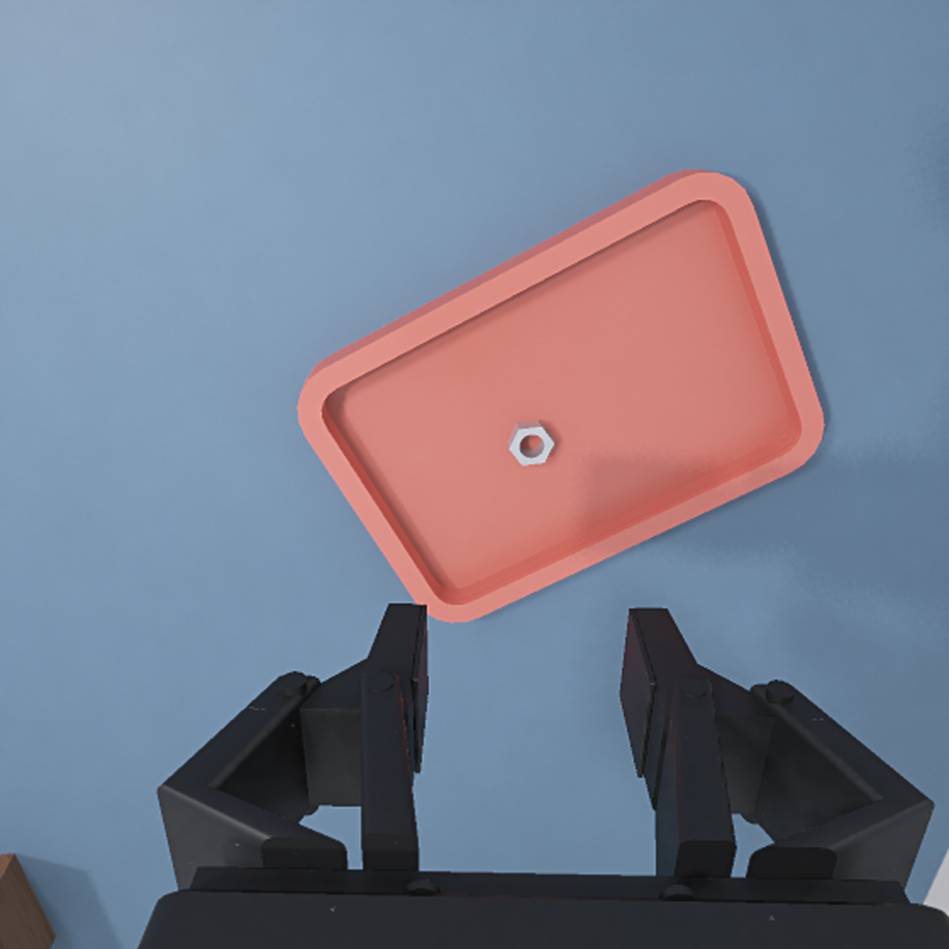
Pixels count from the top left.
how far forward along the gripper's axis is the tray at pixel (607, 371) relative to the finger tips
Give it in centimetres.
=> 11.0cm
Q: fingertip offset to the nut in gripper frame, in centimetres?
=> right by 0.8cm / up by 0.0cm / forward by 10.4cm
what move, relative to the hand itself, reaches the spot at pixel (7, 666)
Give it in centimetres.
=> left by 18.5cm / down by 8.4cm / forward by 9.6cm
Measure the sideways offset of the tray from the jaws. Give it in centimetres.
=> right by 3.1cm
